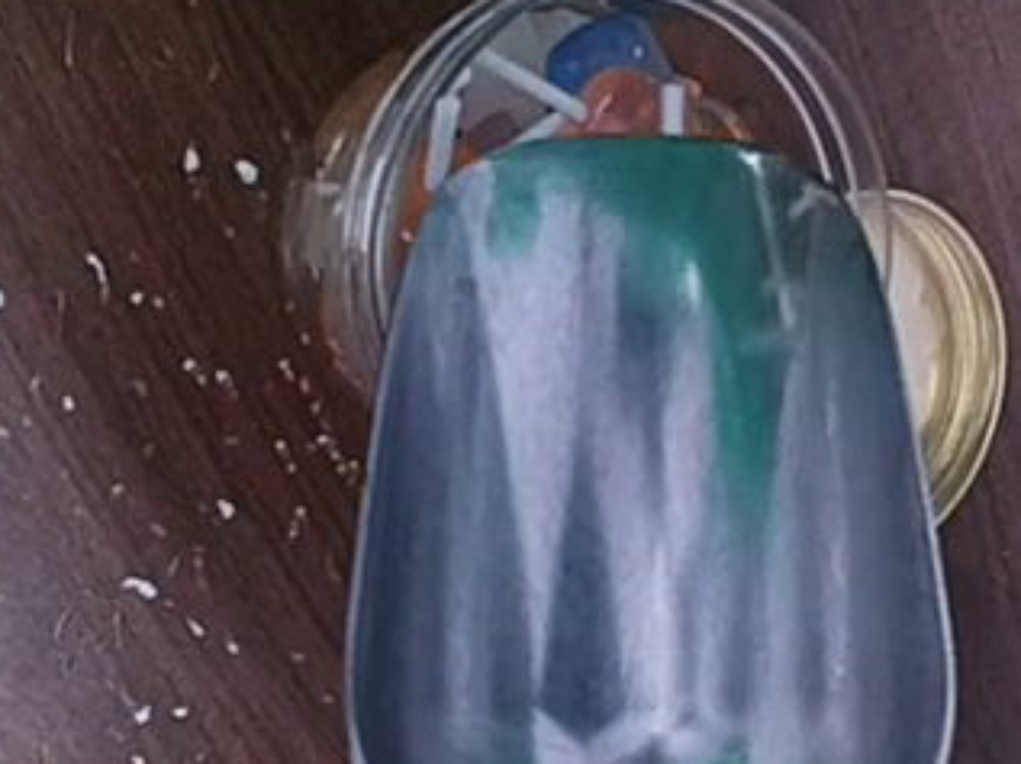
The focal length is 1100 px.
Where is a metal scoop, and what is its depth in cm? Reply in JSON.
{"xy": [648, 656], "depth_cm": 8.7}
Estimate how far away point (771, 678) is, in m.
0.089
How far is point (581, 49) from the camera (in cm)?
14.2
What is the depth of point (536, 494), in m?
0.091
